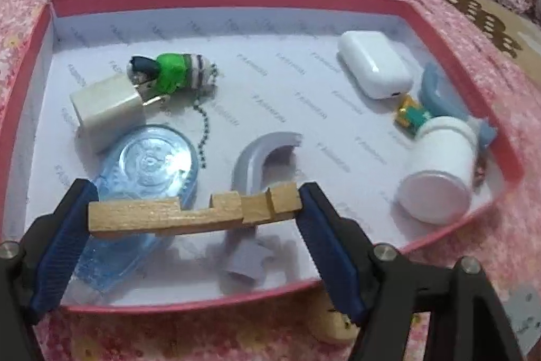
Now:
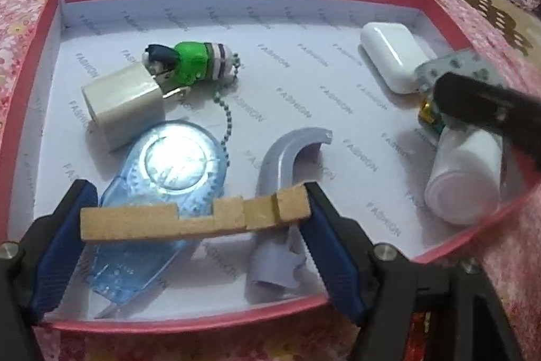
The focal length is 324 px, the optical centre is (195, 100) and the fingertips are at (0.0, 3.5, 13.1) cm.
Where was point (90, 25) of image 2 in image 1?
[80, 37]
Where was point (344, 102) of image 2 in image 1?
[319, 108]
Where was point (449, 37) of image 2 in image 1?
[432, 43]
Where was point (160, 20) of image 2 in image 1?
[145, 32]
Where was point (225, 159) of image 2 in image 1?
[200, 161]
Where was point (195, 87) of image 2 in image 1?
[175, 95]
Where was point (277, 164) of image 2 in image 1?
[248, 165]
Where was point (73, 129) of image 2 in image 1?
[63, 134]
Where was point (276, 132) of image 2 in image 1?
[250, 136]
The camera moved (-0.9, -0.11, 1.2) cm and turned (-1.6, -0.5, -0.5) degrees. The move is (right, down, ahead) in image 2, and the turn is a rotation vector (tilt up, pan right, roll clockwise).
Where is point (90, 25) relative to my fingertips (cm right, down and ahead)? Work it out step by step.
Match in image 1: (80, 37)
Lens distortion: small
With the camera's turn undone = (80, 37) rotated by (1.6, 0.5, 0.5) degrees = (83, 27)
Parallax in x = 83 - 90 = -7 px, too small to triangulate
Depth by eye: about 19.0 cm
Right of the camera: about -6.5 cm
Down from the camera: about -4.7 cm
From the fingertips = (right, down, depth) - fingertips = (-6.5, -4.7, 19.0) - (0.0, 3.5, 13.1) = (-6.5, -8.2, 5.9) cm
Between the fingers? no
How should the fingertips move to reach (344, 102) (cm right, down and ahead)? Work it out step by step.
Match in image 1: (319, 108)
Lens distortion: too large to triangulate
Depth by eye: about 16.5 cm
Right of the camera: about 8.2 cm
Down from the camera: about 0.1 cm
From the fingertips = (right, down, depth) - fingertips = (8.2, 0.1, 16.5) - (0.0, 3.5, 13.1) = (8.2, -3.4, 3.4) cm
Between the fingers? no
